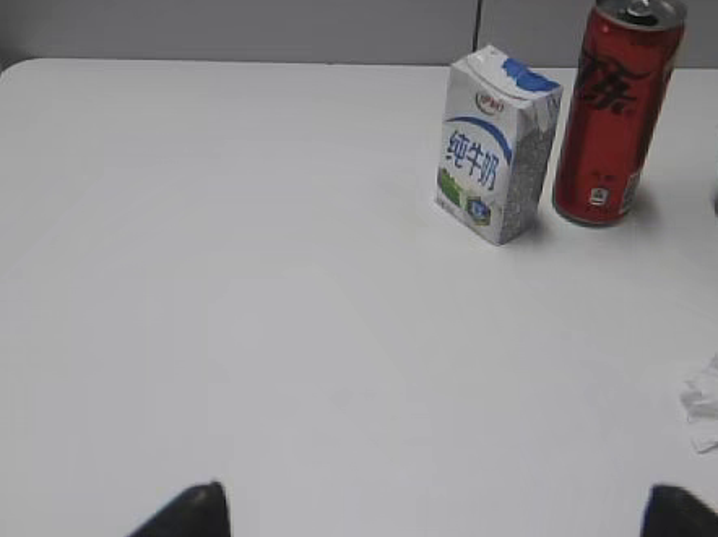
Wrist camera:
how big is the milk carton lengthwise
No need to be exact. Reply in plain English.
My estimate is 109mm.
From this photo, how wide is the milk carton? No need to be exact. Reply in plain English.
It's about 67mm across.
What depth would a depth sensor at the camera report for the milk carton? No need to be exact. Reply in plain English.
448mm or so.
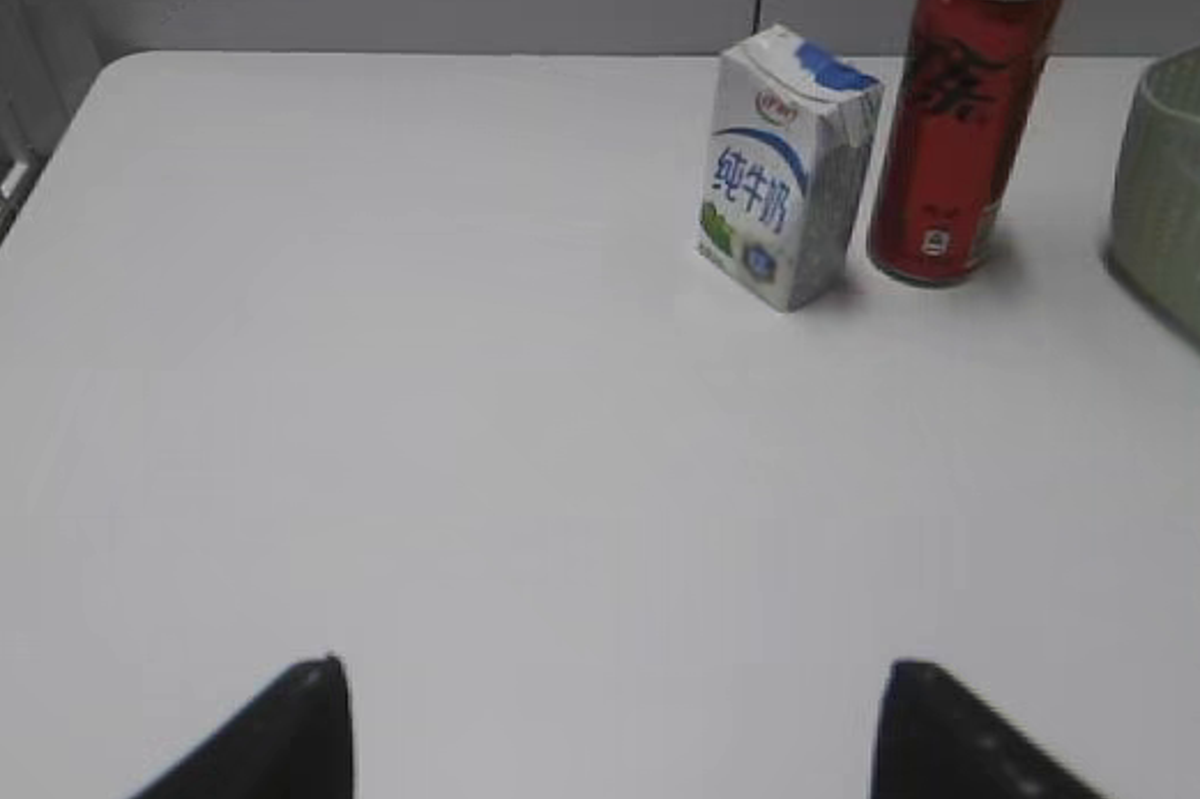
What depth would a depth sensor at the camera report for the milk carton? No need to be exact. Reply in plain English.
443mm or so.
